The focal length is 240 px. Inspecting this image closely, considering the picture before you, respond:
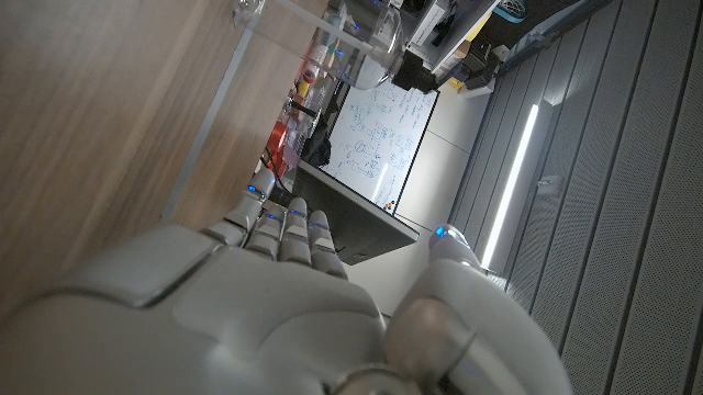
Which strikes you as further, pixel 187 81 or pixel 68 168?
pixel 187 81

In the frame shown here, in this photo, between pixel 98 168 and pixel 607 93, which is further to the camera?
pixel 607 93

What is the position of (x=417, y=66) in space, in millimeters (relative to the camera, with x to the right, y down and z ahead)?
(69, -123, 236)

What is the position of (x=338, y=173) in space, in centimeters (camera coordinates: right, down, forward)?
(-6.5, -22.7, 202.0)

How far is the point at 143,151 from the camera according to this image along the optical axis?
177 mm

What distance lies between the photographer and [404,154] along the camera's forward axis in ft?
7.04

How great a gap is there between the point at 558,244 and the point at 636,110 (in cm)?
76.1

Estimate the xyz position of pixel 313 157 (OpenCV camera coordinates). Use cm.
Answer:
(-23.3, -29.9, 170.6)

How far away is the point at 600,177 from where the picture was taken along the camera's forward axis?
1345 millimetres

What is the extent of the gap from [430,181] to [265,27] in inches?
93.13

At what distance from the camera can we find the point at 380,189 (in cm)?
210.5

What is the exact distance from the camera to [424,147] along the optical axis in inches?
94.33

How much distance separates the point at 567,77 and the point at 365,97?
1.50 metres

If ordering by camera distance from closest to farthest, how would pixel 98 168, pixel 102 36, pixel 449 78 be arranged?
pixel 102 36
pixel 98 168
pixel 449 78

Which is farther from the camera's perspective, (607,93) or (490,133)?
(490,133)

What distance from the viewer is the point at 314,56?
22.8 centimetres

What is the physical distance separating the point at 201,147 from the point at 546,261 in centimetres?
182.7

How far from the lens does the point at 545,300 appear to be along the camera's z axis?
1.37 meters

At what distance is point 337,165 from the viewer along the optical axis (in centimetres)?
201.5

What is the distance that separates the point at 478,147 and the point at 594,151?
1.05 m

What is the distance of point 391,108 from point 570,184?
1.33m

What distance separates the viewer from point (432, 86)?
0.795 feet

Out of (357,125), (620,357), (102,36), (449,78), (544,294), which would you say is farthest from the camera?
(449,78)
